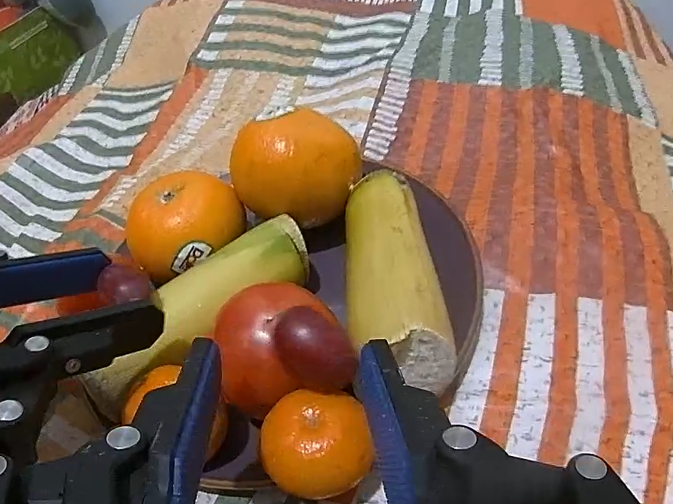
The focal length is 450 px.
Q1. how wide would u say the small dark red fruit near (313,345) is
Roughly is fine. Answer in a sentence.
A1. The true width of the small dark red fruit near (313,345) is 2 cm.

Q2. Range to the dark round plate? Roughly is fine. Answer in a sentence.
A2. Looking through the camera, the dark round plate is about 14 cm away.

Q3. Let me know the length of the small dark red fruit near (313,345). Roughly is fine. Answer in a sentence.
A3. Measured along its longest side, the small dark red fruit near (313,345) is about 3 cm.

Q4. How far does the camera sit from the small dark red fruit near (313,345)? Roughly is fine. Answer in a sentence.
A4. The scene depth at the small dark red fruit near (313,345) is 12 cm.

Q5. What distance separates the green box from the camera? Roughly is fine. Answer in a sentence.
A5. The camera is separated from the green box by 125 cm.

